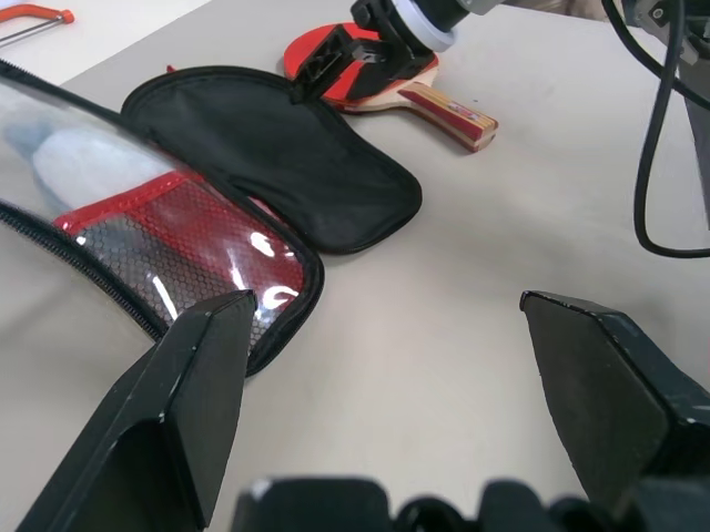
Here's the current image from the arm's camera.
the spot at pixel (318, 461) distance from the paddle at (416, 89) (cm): 33
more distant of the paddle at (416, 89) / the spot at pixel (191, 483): paddle at (416, 89)
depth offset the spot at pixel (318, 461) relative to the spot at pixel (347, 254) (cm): -9
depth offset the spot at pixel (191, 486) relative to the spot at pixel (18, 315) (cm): -19
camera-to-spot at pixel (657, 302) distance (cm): 27
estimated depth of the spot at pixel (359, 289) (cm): 28
